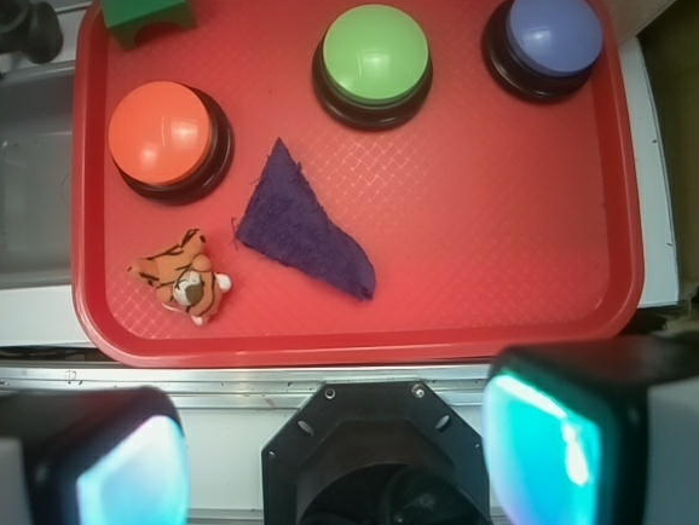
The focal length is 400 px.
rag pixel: (301,223)
